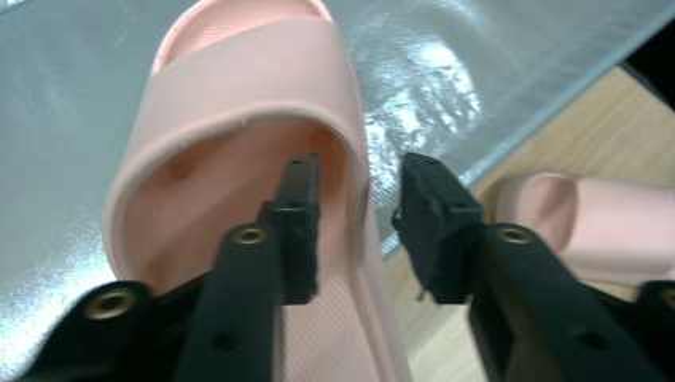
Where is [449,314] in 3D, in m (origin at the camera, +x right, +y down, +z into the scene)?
(0.108, 0.119, 0.332)

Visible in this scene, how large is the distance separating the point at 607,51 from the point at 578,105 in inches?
10.13

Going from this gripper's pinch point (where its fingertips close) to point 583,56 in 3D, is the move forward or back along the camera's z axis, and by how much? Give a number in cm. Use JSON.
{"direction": "forward", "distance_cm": 9.0}

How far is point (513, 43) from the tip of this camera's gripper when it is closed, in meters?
0.162

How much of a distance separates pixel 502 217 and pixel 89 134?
14.94 inches

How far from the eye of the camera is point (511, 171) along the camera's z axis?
0.383 metres

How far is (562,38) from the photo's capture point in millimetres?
204

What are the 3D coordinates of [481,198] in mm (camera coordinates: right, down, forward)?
(155, 7, 372)

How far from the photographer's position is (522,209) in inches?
13.64

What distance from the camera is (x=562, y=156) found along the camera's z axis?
392 millimetres

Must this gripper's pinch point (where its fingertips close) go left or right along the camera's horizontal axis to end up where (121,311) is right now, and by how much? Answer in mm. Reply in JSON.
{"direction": "left", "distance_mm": 42}

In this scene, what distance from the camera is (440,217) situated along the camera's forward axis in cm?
8.4

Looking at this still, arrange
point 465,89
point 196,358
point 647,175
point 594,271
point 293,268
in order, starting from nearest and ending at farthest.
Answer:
point 196,358, point 293,268, point 465,89, point 594,271, point 647,175

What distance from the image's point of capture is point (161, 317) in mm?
65

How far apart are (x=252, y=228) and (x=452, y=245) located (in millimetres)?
48

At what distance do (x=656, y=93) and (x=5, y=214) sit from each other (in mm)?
724

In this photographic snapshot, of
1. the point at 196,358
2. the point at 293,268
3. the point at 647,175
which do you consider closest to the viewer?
the point at 196,358

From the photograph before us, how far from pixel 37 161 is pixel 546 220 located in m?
0.455

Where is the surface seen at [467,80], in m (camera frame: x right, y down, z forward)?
(0.074, -0.064, 0.197)

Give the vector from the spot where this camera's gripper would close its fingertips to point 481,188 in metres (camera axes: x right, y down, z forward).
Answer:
(0.152, 0.002, 0.268)

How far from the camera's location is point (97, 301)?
6.1 cm

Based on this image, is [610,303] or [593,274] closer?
[610,303]

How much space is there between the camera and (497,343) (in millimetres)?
71

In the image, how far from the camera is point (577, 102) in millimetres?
417

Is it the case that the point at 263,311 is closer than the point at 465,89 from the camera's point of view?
Yes

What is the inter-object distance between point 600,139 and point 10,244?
57.1 cm
